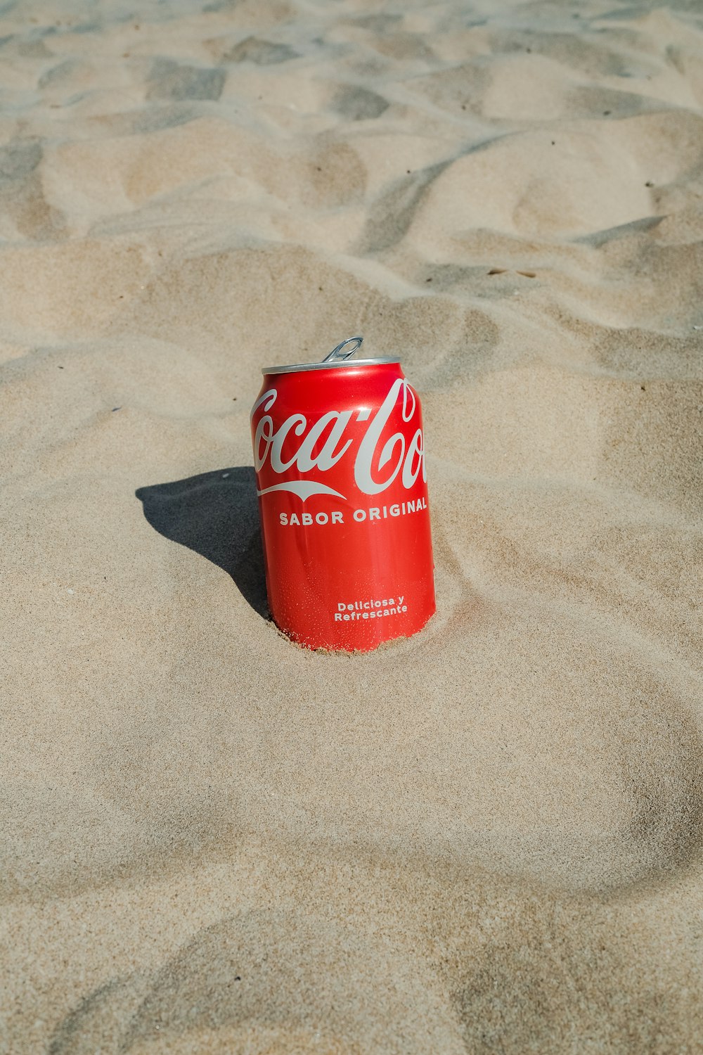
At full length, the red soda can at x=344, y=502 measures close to 11.4 cm.
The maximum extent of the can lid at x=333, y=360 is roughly 5.4 cm.
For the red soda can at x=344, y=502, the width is 6.4 cm.
